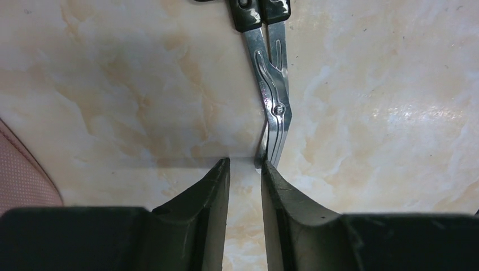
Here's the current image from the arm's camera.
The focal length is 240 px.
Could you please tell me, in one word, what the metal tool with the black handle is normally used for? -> Cutting
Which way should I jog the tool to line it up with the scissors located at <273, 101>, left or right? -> Right
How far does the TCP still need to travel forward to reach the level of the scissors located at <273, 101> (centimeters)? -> 1.9 cm
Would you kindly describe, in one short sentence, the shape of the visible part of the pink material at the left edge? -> The visible part of the pink material is roughly triangular.
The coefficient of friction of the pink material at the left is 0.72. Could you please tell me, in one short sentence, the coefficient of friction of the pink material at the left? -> The coefficient of friction of the pink material is 0.72.
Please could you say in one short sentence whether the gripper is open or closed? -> The gripper is open, with a gap between its fingertips.
